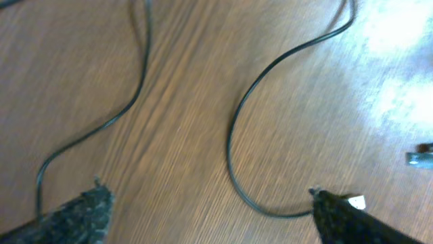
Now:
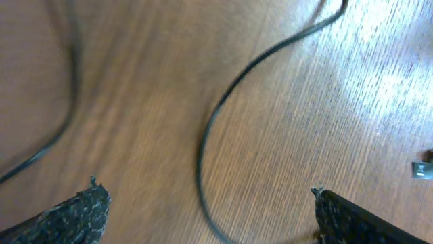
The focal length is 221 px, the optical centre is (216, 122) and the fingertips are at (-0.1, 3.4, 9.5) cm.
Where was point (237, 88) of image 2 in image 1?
[263, 80]
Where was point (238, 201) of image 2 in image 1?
[257, 169]
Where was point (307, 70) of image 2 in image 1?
[320, 71]
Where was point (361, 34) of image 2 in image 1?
[368, 44]
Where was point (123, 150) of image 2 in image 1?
[173, 121]
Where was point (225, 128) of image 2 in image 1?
[251, 111]
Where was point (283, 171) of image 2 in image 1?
[295, 148]
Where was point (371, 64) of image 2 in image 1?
[375, 69]
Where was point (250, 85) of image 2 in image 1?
[273, 79]
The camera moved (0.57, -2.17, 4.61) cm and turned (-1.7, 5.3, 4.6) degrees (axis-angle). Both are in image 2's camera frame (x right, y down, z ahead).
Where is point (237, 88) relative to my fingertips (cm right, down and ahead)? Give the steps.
Same point in image 1: (263, 80)
Lens distortion: small
With the camera's turn undone = (263, 80) rotated by (1.7, -5.3, -4.6) degrees = (239, 71)
Parallax in y = 71 - 88 = -17 px
Pixels from centre = 71 - 122 = -51 px
Depth = (focal length * move down - pixels from centre * move ahead) / parallax = (221 * (-2.17) - (-51) * 4.61) / (-17) = (-479.57 - (-235.11)) / (-17) = -244.46 / (-17) = 14.4 cm
Right of the camera = (x - centre x) * depth / focal length = (237 - 216) * 14.4 / 221 = 1.4 cm
Down from the camera = (y - centre y) * depth / focal length = (88 - 122) * 14.4 / 221 = -2.2 cm
From the fingertips = (right, down, depth) - fingertips = (1.4, -2.2, 14.4) - (-0.1, 3.4, 9.5) = (1.5, -5.6, 4.9) cm
Between the fingers? no
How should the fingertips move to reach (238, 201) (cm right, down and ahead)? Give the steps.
Same point in image 1: (257, 169)
Lens distortion: small
With the camera's turn undone = (257, 169) rotated by (1.7, -5.3, -4.6) degrees = (239, 159)
Parallax in y = 159 - 201 = -42 px
Pixels from centre = 159 - 122 = 37 px
Depth = (focal length * move down - pixels from centre * move ahead) / parallax = (221 * (-2.17) - 37 * 4.61) / (-42) = (-479.57 - 170.57) / (-42) = -650.14 / (-42) = 15.5 cm
Right of the camera = (x - centre x) * depth / focal length = (238 - 216) * 15.5 / 221 = 1.5 cm
Down from the camera = (y - centre y) * depth / focal length = (201 - 122) * 15.5 / 221 = 5.5 cm
From the fingertips = (right, down, depth) - fingertips = (1.5, 5.5, 15.5) - (-0.1, 3.4, 9.5) = (1.6, 2.1, 6.0) cm
Between the fingers? no
